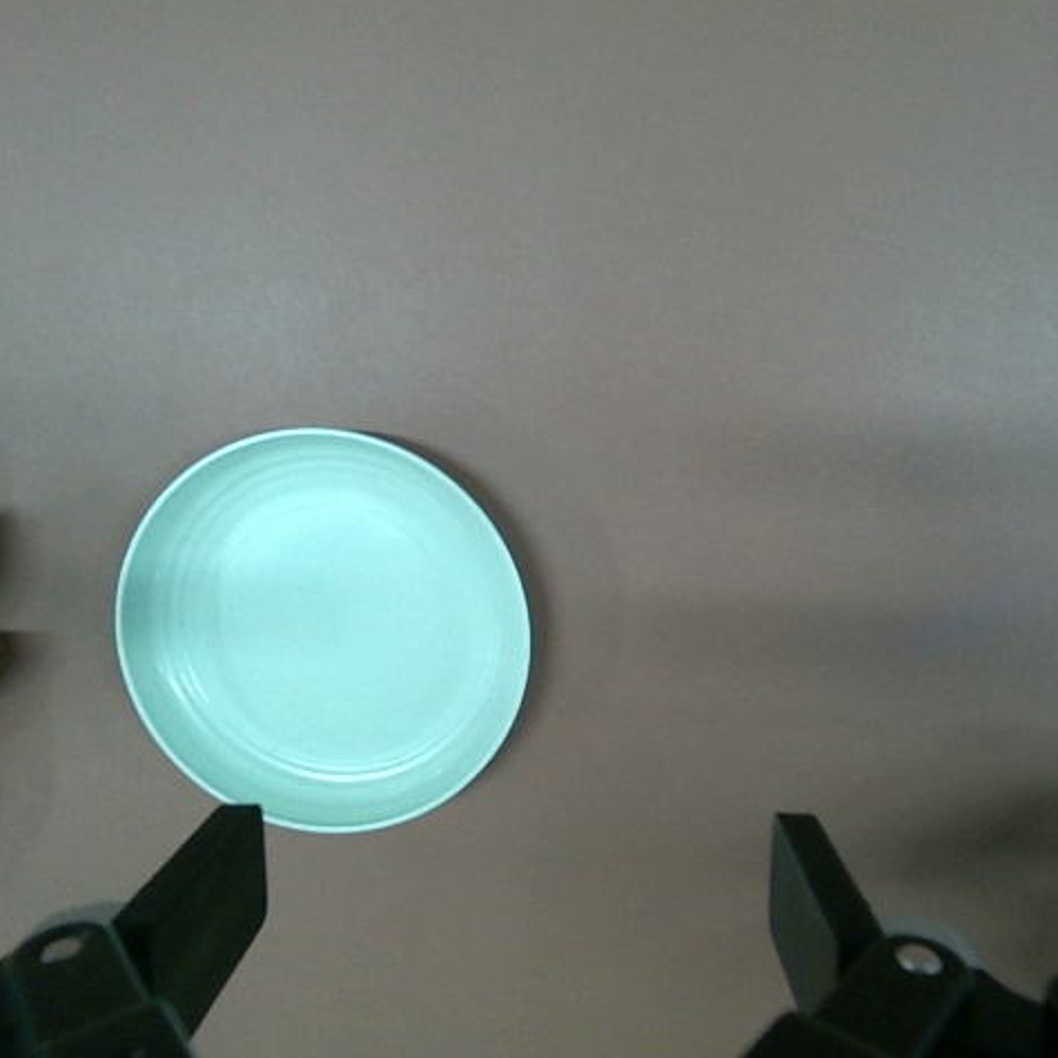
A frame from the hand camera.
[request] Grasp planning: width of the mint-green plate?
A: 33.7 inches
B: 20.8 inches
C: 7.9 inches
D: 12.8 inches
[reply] C
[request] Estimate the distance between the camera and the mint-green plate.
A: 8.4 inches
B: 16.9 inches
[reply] B
